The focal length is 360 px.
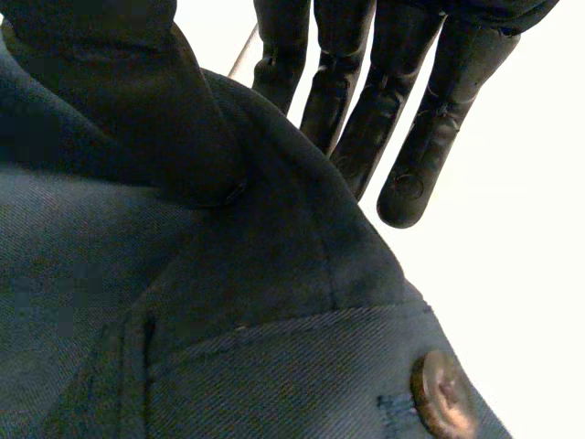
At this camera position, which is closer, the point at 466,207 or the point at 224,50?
the point at 466,207

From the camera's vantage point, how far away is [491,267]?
1.831 feet

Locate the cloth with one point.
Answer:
(228,329)

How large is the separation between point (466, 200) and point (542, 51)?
0.248 metres

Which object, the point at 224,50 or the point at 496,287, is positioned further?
the point at 224,50

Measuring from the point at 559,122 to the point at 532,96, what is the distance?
0.184 ft

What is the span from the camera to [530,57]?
55.1 centimetres

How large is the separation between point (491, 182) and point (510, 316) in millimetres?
208

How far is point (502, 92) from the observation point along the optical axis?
56.9 cm

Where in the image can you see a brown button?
(443, 394)

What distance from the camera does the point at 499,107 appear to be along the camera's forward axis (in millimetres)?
569

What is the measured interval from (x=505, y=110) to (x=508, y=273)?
25.6 cm

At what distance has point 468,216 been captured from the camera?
583 millimetres

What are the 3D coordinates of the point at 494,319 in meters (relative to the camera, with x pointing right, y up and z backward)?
(0.316, -0.158, -0.549)

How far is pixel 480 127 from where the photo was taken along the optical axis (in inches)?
22.97

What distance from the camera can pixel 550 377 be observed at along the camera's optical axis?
505mm

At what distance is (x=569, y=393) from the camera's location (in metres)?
0.492

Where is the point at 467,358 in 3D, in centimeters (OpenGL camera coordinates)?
(28.2, -22.5, -56.4)

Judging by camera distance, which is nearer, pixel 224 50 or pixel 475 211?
pixel 475 211
